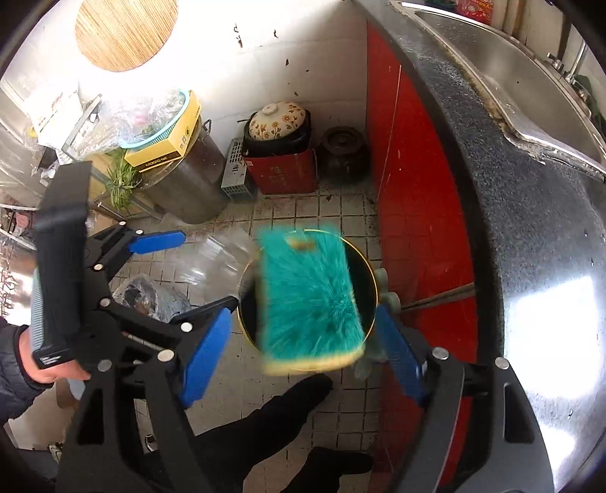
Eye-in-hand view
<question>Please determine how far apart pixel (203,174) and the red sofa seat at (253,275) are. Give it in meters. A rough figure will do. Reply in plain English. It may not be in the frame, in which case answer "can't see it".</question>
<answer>can't see it</answer>
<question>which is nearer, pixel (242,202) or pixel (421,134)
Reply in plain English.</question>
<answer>It looks like pixel (421,134) is nearer.</answer>
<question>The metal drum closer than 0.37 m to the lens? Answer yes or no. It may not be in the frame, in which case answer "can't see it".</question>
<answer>no</answer>
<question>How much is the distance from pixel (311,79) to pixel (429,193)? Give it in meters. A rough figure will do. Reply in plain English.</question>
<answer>The distance is about 0.71 m.</answer>
